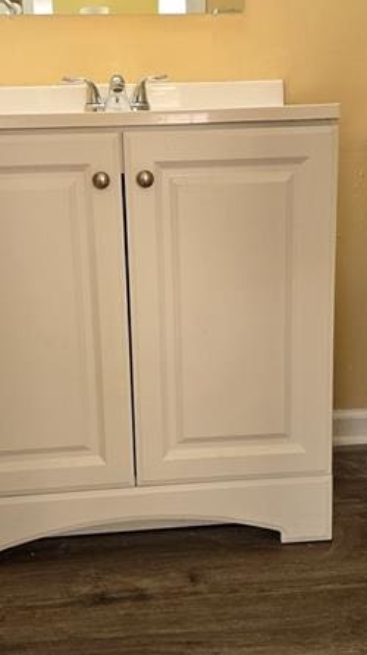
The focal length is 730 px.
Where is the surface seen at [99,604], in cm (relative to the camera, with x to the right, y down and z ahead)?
(-15, 48, 128)

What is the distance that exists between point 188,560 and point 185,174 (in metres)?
0.72

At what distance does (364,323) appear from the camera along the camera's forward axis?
5.95 ft

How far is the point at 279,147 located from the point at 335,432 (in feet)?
2.85

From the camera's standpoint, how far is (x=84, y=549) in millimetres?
1460

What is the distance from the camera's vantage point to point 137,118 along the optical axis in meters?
1.21

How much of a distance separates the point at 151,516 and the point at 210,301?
1.39 feet

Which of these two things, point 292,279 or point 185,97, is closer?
point 292,279

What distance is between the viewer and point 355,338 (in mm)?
1821

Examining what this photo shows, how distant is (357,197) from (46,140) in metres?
0.84

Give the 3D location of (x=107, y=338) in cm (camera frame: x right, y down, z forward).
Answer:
(-13, 2, 130)

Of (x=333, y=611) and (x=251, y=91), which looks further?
(x=251, y=91)

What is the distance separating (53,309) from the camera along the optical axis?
50.1 inches

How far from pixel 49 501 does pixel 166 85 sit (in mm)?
926

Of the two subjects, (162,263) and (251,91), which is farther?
(251,91)

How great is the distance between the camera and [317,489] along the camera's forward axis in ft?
4.65

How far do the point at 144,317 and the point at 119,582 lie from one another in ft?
1.58

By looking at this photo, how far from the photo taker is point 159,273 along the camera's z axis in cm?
128

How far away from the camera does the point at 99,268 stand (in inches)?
49.8

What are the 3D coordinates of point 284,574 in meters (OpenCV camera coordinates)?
(0.18, 0.45, 1.35)

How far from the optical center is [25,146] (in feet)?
3.93
